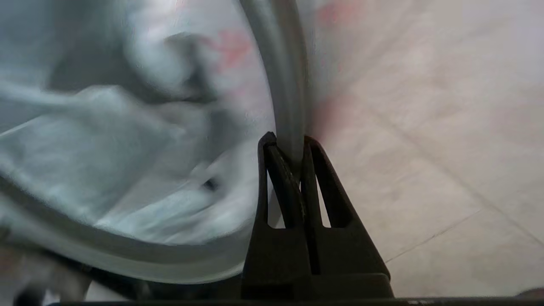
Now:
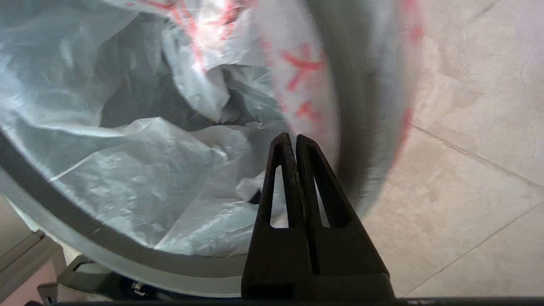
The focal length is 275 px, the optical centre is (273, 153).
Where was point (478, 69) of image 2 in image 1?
[463, 86]
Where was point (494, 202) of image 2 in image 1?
[445, 207]
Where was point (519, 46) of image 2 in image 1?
[502, 73]
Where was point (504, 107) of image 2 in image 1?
[475, 125]
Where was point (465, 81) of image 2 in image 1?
[449, 95]
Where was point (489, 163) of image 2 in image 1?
[450, 173]
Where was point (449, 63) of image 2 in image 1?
[439, 76]
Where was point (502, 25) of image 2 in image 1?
[493, 50]
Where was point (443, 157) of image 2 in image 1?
[412, 162]
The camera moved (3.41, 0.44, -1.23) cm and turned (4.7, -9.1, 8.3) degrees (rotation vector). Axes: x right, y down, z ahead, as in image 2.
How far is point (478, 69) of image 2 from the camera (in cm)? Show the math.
Same point in image 1: (463, 86)
Lens distortion: small
With the camera's turn undone = (463, 86) rotated by (-4.7, 9.1, -8.3) degrees = (518, 69)
Shift in x = 518 − 478 = 40 px
Pixels from centre = 518 − 273 = 245 px
Depth = (focal length × move right − pixels from centre × move ahead) ÷ shift = (275 × 3.41 − 245 × (-1.23)) ÷ 40 = (937.75 − (-301.35)) ÷ 40 = 1239.1 ÷ 40 = 31.0 cm
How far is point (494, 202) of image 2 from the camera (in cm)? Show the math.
Same point in image 1: (445, 207)
Lens distortion: small
With the camera's turn undone = (445, 207) rotated by (-4.7, 9.1, -8.3) degrees = (526, 207)
Shift in x = 526 − 494 = 32 px
Pixels from centre = 526 − 273 = 253 px
Depth = (focal length × move right − pixels from centre × move ahead) ÷ shift = (275 × 3.41 − 253 × (-1.23)) ÷ 32 = (937.75 − (-311.19)) ÷ 32 = 1248.94 ÷ 32 = 39.0 cm
